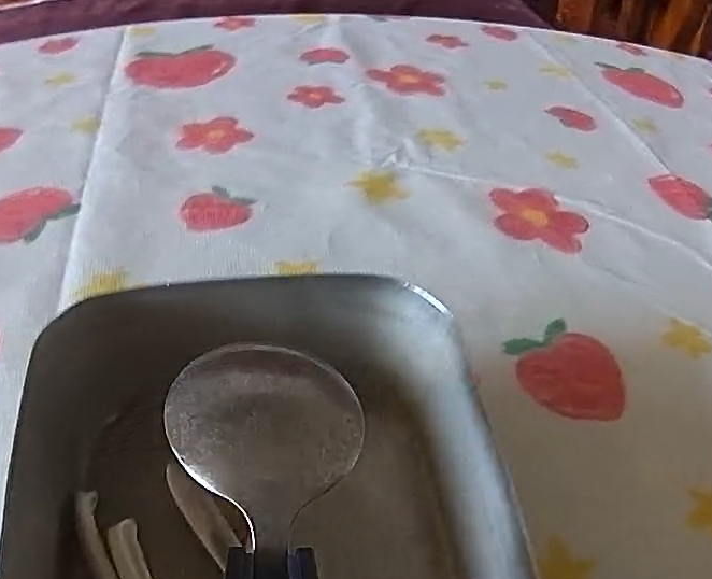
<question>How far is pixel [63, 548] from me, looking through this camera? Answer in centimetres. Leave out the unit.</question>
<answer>16.3</answer>
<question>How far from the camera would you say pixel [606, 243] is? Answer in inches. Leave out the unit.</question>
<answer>12.9</answer>
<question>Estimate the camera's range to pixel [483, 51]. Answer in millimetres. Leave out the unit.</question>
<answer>522</answer>
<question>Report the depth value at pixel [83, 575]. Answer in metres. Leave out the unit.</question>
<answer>0.168</answer>
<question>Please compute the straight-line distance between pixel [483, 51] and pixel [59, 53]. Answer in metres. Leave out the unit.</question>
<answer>0.344</answer>
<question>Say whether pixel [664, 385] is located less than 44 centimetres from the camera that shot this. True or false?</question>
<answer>True.</answer>
